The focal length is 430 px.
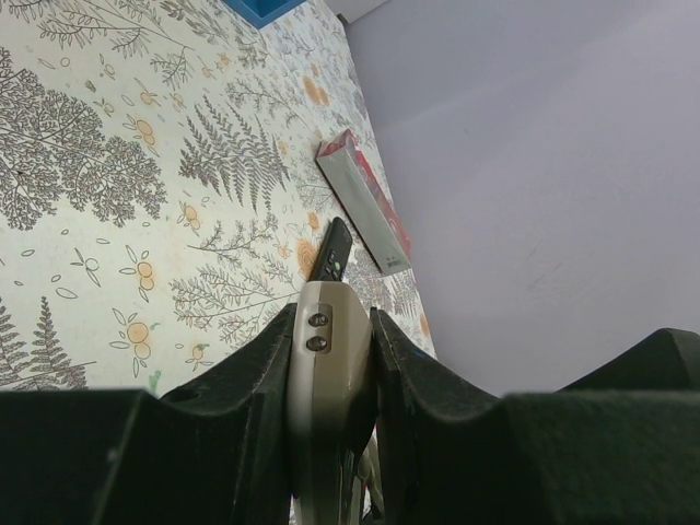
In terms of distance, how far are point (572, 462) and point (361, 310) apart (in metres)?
0.092

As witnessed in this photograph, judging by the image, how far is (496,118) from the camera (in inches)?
29.29

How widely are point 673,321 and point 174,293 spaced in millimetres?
722

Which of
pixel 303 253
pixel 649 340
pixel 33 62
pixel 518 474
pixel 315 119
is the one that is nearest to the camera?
pixel 518 474

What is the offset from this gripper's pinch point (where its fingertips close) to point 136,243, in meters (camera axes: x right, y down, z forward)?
(-0.114, -0.031, 0.090)

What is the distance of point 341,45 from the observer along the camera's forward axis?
76.0 centimetres

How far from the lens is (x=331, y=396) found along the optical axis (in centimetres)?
9.3

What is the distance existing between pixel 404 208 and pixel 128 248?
24.81 inches

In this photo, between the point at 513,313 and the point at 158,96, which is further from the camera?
the point at 513,313

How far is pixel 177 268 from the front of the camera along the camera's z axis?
0.262m

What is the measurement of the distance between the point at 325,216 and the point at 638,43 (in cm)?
58.7

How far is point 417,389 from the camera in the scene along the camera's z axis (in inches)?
3.09

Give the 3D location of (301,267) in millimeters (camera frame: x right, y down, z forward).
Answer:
(-38, 1, 402)

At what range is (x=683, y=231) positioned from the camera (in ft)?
2.088

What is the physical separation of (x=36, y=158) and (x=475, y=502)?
0.787ft

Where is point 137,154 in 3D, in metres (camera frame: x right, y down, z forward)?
(-0.124, -0.068, 0.258)

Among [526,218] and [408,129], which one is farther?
[408,129]

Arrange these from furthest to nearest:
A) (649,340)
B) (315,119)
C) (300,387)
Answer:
(315,119), (649,340), (300,387)

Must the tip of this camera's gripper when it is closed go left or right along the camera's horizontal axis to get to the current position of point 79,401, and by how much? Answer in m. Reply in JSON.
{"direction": "left", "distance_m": 0.019}

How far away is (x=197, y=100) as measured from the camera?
32.9 cm

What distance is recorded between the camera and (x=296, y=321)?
4.54 inches

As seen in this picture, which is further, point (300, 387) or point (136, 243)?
point (136, 243)

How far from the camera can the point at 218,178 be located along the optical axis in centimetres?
32.4

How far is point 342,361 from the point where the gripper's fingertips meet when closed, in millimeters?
49

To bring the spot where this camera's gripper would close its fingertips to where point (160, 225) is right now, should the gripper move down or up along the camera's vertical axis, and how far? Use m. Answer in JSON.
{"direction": "up", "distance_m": 0.043}

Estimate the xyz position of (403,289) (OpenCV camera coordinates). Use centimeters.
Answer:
(9.6, 3.6, 67.4)

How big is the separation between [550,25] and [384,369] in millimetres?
822
